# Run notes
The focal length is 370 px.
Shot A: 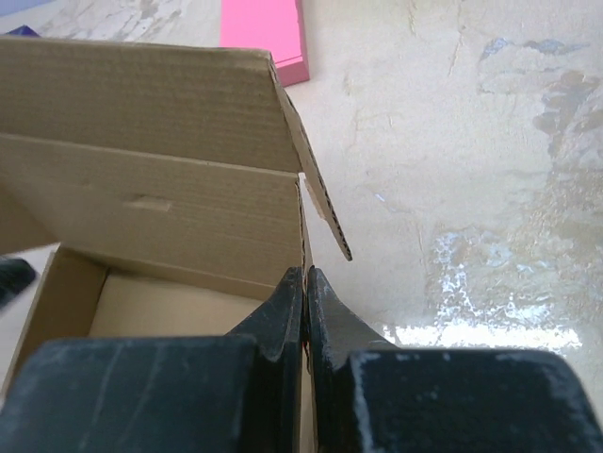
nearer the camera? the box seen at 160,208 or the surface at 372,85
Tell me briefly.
Pretty sure it's the box seen at 160,208.
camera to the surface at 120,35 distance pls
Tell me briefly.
Roughly 0.458 metres from the viewpoint.
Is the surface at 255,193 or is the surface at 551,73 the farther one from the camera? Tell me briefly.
The more distant is the surface at 551,73.
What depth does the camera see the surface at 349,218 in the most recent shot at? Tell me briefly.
Looks like 0.274 metres.
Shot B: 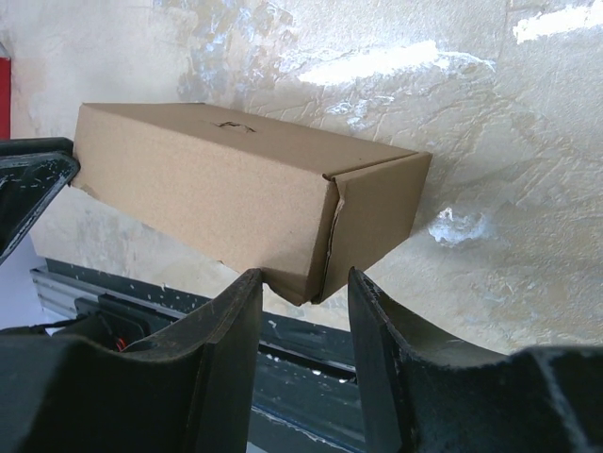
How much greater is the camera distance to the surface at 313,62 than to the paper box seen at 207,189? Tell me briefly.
0.058 metres, approximately.
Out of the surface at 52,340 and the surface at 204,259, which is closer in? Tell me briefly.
The surface at 52,340 is nearer.
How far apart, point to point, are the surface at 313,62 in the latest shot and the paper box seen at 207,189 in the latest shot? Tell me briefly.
Looks like 0.110 metres.
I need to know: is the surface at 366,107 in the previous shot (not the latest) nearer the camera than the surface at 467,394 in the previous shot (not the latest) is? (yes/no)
no
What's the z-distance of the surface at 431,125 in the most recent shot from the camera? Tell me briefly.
Roughly 0.189 metres.
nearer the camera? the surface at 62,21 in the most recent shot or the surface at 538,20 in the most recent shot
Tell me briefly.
the surface at 538,20 in the most recent shot
